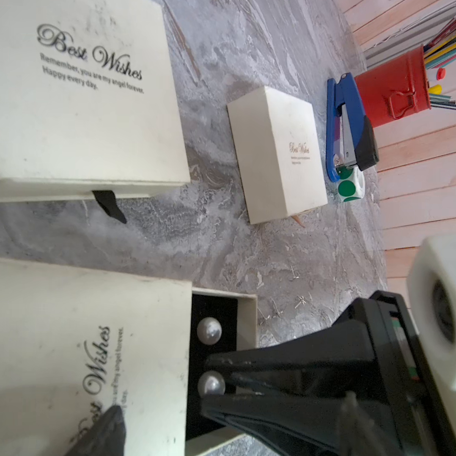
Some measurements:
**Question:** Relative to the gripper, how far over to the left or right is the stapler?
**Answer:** 161 mm right.

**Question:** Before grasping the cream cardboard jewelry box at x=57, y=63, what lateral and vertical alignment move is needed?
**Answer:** 59 mm left; 98 mm up.

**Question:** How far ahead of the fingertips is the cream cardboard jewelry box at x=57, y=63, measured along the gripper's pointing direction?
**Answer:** 50 mm.

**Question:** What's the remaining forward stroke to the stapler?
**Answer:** 347 mm.

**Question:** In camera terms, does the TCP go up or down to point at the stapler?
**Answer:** Up.

